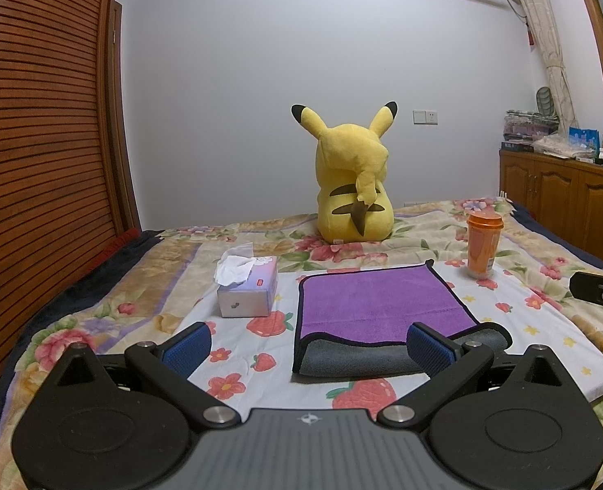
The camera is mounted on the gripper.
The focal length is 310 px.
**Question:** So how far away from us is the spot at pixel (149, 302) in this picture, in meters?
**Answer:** 0.606 meters

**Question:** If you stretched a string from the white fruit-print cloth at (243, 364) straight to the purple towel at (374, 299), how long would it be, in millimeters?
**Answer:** 270 millimeters

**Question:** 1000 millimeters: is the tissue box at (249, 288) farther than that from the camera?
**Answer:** no

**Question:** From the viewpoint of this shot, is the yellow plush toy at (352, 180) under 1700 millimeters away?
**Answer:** yes

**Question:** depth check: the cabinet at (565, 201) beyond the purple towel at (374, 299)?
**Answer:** yes

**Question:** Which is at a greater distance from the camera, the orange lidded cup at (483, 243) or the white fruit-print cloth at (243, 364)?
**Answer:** the orange lidded cup

